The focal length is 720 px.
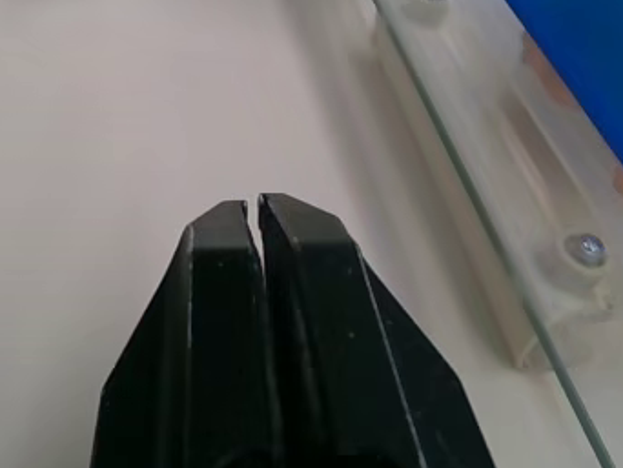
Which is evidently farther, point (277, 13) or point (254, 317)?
point (277, 13)

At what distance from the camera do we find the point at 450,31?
0.246 meters

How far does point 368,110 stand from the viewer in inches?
8.92

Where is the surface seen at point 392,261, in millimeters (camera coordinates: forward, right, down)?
(191, 20, 7)

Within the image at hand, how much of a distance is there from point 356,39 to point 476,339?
0.386 ft

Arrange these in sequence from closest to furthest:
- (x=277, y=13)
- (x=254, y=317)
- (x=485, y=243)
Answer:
(x=254, y=317), (x=485, y=243), (x=277, y=13)

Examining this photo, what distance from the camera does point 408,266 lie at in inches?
7.49

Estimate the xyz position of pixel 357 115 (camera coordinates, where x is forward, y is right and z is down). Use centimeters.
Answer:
(22.4, 1.4, -3.7)

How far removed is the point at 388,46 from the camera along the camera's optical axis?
0.249 meters

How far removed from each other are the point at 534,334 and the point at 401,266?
0.113 ft

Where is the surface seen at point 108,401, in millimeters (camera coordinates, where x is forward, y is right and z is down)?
(65, -18, 15)

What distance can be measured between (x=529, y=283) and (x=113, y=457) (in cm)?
14.3

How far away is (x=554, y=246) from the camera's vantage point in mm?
193

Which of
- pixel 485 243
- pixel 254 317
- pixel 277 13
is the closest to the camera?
pixel 254 317

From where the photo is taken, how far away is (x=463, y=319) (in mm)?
183

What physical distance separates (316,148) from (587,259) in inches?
3.04

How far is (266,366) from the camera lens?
65 millimetres

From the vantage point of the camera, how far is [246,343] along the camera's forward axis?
6.6 cm

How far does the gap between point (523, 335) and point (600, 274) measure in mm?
28

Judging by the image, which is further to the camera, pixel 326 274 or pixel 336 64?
pixel 336 64

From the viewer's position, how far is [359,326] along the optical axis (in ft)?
0.230

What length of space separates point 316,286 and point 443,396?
1.5 centimetres

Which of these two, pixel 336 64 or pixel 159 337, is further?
pixel 336 64
